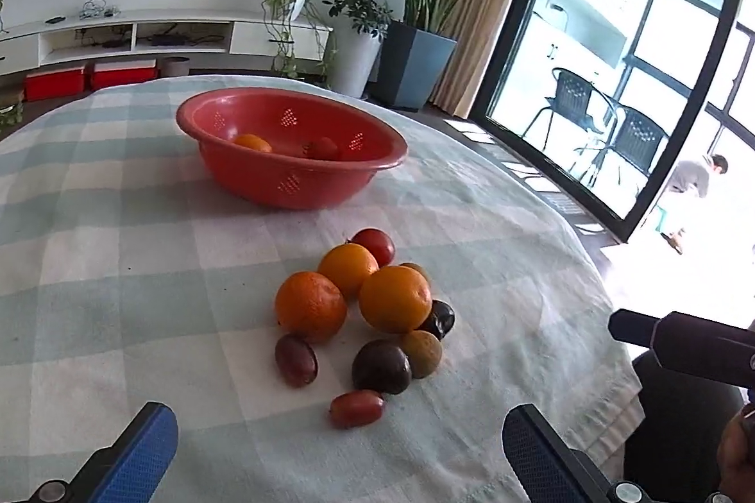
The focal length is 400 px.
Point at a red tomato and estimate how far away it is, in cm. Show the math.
Pixel: (374, 246)
Endpoints: (360, 230), (394, 258)
Size in pixels = √((394 - 360)² + (258 - 230)²) = 44 px
True size ≈ 3.0 cm
Depth = focal length × true size / size in pixels = 400 × 3.0 / 44 = 27.3 cm
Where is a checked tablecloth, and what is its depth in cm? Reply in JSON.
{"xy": [63, 333], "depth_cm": 17.6}
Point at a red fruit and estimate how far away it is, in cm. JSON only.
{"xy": [323, 147], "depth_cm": 35.8}
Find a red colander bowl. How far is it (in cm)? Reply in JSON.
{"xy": [287, 185], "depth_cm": 26.8}
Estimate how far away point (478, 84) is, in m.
2.329
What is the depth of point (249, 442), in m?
0.167
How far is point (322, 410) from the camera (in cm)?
19.0
